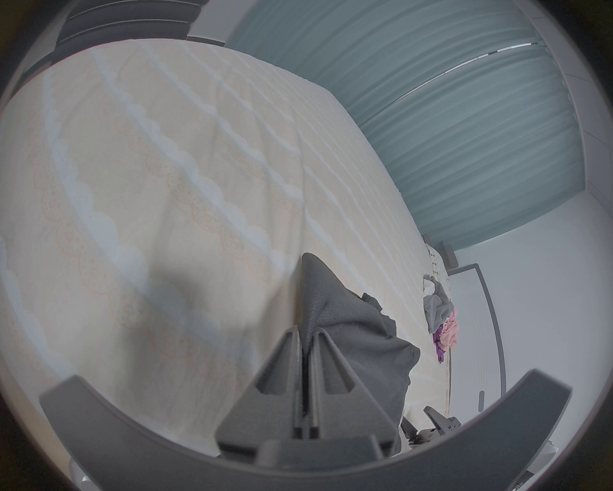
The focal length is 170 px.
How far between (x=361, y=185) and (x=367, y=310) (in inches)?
13.03

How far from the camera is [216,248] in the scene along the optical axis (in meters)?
0.107

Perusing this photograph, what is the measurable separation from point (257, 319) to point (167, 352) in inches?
2.49

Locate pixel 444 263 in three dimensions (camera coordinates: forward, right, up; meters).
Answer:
(1.477, 1.513, -0.192)

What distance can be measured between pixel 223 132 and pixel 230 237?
0.385 ft

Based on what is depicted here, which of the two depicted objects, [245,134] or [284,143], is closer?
[245,134]

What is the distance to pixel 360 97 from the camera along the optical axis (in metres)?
1.011

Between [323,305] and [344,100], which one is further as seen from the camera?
[344,100]

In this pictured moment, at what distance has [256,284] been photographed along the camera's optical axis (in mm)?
121

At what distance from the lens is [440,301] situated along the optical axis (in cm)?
54.1

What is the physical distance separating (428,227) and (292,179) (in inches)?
74.93

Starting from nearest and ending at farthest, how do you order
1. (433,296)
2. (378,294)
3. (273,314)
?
(273,314)
(378,294)
(433,296)

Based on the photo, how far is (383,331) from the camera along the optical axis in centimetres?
19.4

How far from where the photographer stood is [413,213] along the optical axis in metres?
1.503

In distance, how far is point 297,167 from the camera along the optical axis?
21.4cm

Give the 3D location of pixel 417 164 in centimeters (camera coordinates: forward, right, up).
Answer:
(119.4, 97.8, 71.7)

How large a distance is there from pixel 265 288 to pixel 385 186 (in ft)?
2.545

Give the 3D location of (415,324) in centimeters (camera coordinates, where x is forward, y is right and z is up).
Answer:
(39.6, 31.7, -22.5)

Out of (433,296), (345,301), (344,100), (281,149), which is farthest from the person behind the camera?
(344,100)

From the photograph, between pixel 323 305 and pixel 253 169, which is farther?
pixel 253 169

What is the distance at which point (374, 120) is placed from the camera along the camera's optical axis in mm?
1105

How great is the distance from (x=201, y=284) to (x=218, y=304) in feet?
0.053

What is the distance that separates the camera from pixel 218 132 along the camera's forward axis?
137 mm
